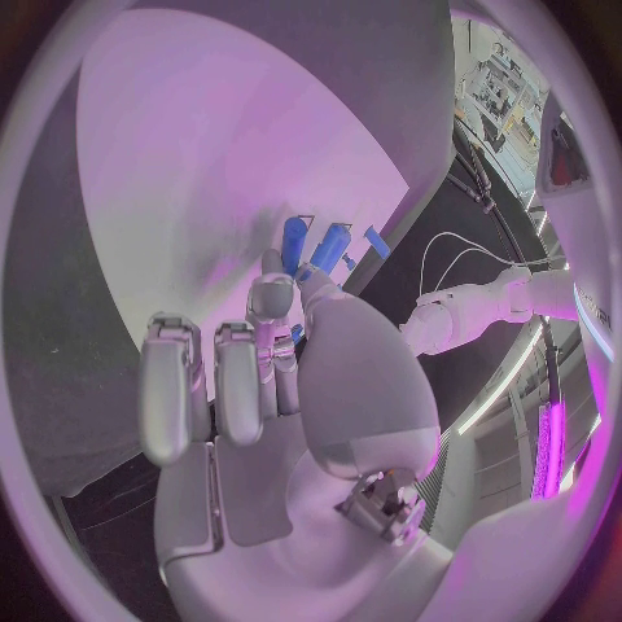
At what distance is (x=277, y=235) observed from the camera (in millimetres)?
131

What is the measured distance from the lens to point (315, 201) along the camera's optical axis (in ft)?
0.432

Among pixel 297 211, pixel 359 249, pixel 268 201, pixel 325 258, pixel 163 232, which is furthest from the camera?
pixel 359 249

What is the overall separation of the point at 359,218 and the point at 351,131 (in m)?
0.111

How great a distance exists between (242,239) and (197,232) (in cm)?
3.3

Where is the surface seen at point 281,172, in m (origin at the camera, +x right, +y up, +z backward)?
(-0.014, 0.066, -0.093)

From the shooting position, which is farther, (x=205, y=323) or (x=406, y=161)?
(x=406, y=161)

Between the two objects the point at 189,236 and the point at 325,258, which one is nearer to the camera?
the point at 189,236

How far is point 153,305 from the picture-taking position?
8.7cm

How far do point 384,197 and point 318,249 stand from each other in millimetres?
147

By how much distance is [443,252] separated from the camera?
572 mm

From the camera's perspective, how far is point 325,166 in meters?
0.111

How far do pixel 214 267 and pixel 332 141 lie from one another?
0.345 ft

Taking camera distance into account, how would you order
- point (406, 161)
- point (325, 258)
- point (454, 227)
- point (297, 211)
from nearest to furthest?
point (297, 211) → point (325, 258) → point (406, 161) → point (454, 227)

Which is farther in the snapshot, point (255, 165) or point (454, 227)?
point (454, 227)

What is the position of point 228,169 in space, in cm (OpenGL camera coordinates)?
(-3.7, 5.5, -7.0)

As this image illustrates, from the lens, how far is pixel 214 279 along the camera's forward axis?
115 millimetres

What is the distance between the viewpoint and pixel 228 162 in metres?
0.068

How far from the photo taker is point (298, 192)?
4.45 inches

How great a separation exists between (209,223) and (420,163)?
33.3cm

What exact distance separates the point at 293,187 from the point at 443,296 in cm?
39.4

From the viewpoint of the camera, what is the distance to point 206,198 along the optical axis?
0.238ft

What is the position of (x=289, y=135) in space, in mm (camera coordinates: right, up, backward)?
(-8, 76, -77)
